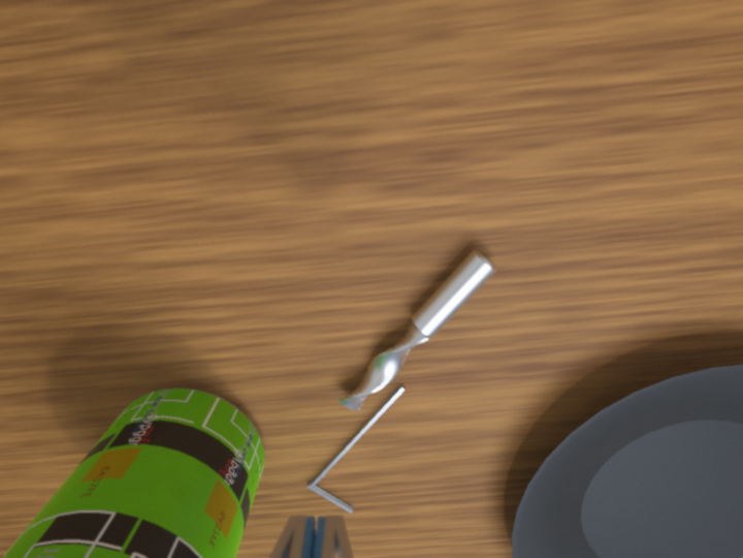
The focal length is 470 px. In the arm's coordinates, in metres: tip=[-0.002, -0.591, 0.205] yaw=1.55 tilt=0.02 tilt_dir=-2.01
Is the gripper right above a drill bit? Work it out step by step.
Drill bit: at (424, 324)
Spot straight below the gripper: (350, 288)
Gap right in the image ≈ 0.031 m
Gap up in the image ≈ -0.011 m
Image right, in the arm's axes = (cos(yaw), sin(yaw)) = (cos(1.55), sin(1.55)) = (0.021, 1.000)
Image up, in the arm's axes = (-sin(yaw), cos(yaw)) = (-1.000, 0.021)
Move = gap right × image right + gap up × image up = 0.031 × (0.021, 1.000) + (-0.011) × (-1.000, 0.021) = (0.012, 0.031) m
Target = tip + move = (-0.002, -0.591) + (0.012, 0.031) = (0.010, -0.560) m
Length of the move = √(0.012² + 0.031²) = 0.033 m
Lined up (within 0.02 m)? 0.033 ≥ 0.02, so no
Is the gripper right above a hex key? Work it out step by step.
Hex key: at (346, 447)
Spot straight below the gripper: (350, 288)
Gap right in the image ≈ -0.004 m
Gap up in the image ≈ -0.083 m
Image right, in the arm's axes = (cos(yaw), sin(yaw)) = (cos(1.55), sin(1.55)) = (0.021, 1.000)
Image up, in the arm's axes = (-sin(yaw), cos(yaw)) = (-1.000, 0.021)
Move = gap right × image right + gap up × image up = -0.004 × (0.021, 1.000) + (-0.083) × (-1.000, 0.021) = (0.083, -0.006) m
Target = tip + move = (-0.002, -0.591) + (0.083, -0.006) = (0.081, -0.597) m
Length of the move = √(0.083² + (-0.006)²) = 0.083 m
Lined up (within 0.02 m)? 0.083 ≥ 0.02, so no
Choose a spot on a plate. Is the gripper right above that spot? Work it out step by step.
Plate: at (645, 477)
Spot straight below the gripper: (350, 288)
Gap right in the image ≈ 0.145 m
Gap up in the image ≈ -0.099 m
Image right, in the arm's axes = (cos(yaw), sin(yaw)) = (cos(1.55), sin(1.55)) = (0.021, 1.000)
Image up, in the arm's axes = (-sin(yaw), cos(yaw)) = (-1.000, 0.021)
Move = gap right × image right + gap up × image up = 0.145 × (0.021, 1.000) + (-0.099) × (-1.000, 0.021) = (0.102, 0.143) m
Target = tip + move = (-0.002, -0.591) + (0.102, 0.143) = (0.100, -0.448) m
Length of the move = √(0.102² + 0.143²) = 0.176 m
Lined up (within 0.02 m)? 0.176 ≥ 0.02, so no
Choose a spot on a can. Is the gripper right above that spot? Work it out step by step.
Can: at (156, 485)
Spot straight below the gripper: (350, 288)
Gap right in the image ≈ -0.067 m
Gap up in the image ≈ -0.050 m
Image right, in the arm's axes = (cos(yaw), sin(yaw)) = (cos(1.55), sin(1.55)) = (0.021, 1.000)
Image up, in the arm's axes = (-sin(yaw), cos(yaw)) = (-1.000, 0.021)
Move = gap right × image right + gap up × image up = -0.067 × (0.021, 1.000) + (-0.050) × (-1.000, 0.021) = (0.049, -0.068) m
Target = tip + move = (-0.002, -0.591) + (0.049, -0.068) = (0.047, -0.659) m
Length of the move = √(0.049² + (-0.068)²) = 0.084 m
Lined up (within 0.02 m)? 0.084 ≥ 0.02, so no
